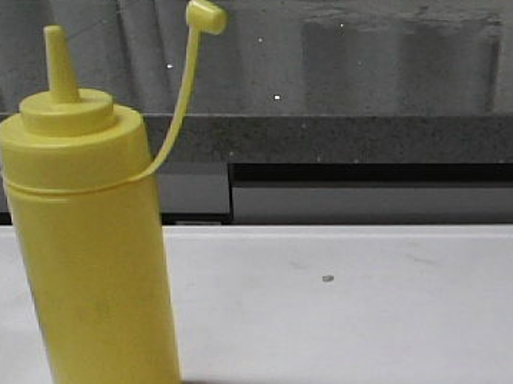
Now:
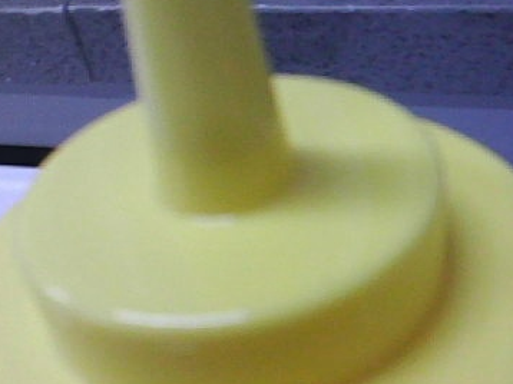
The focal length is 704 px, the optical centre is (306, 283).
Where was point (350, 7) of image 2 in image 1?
hidden
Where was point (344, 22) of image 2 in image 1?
hidden
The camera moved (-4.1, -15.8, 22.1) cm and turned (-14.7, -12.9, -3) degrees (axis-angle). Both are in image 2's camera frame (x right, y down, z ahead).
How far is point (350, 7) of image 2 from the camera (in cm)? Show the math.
Same point in image 1: hidden, so can't triangulate
Depth by eye ≈ 30.1 cm
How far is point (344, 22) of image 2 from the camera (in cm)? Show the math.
Same point in image 1: hidden, so can't triangulate
Depth by eye ≈ 30.4 cm
